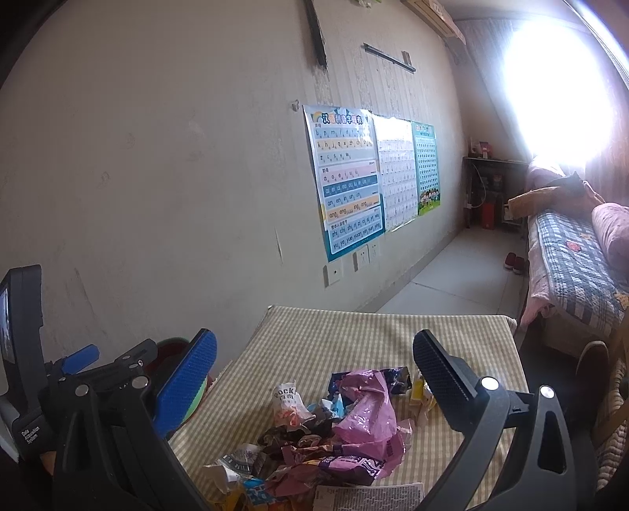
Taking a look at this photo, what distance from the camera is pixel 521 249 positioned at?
59.81 inches

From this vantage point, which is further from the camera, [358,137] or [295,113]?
[358,137]

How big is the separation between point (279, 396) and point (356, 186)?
2.769 feet

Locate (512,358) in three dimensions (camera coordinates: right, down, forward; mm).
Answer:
(353, 166, 298)

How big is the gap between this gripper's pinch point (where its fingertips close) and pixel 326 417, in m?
0.192

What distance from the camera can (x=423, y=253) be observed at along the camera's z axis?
4.978 feet

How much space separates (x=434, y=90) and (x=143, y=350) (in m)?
2.061

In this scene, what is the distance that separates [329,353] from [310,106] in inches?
30.13

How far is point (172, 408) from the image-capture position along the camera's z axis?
2.47 inches

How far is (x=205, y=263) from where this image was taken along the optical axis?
61.3 centimetres

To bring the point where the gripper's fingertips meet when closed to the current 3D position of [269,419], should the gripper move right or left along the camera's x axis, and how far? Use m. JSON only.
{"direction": "left", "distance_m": 0.069}

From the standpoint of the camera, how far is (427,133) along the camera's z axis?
128.3cm

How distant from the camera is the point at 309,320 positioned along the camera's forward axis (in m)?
0.527

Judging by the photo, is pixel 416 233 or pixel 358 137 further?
pixel 416 233

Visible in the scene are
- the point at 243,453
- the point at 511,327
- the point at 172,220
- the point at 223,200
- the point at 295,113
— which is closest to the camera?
the point at 243,453

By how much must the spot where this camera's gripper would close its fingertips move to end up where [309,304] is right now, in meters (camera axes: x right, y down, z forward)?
(-0.021, 0.112, 0.780)

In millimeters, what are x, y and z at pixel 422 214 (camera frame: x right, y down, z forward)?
(679, -320, 1398)

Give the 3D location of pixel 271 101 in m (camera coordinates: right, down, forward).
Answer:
(-0.133, -0.503, 0.611)

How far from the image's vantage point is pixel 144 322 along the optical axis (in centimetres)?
51.9

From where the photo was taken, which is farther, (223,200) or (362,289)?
(362,289)

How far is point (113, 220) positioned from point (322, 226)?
2.219ft

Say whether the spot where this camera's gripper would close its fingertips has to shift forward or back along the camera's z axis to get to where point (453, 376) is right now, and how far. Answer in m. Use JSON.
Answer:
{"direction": "back", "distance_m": 0.060}

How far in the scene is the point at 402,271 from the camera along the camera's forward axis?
1.345 metres

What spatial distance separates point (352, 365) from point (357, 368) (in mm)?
12

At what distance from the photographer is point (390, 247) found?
120.7 cm

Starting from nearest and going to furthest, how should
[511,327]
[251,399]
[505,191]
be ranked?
[251,399]
[511,327]
[505,191]

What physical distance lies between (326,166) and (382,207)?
0.396 m
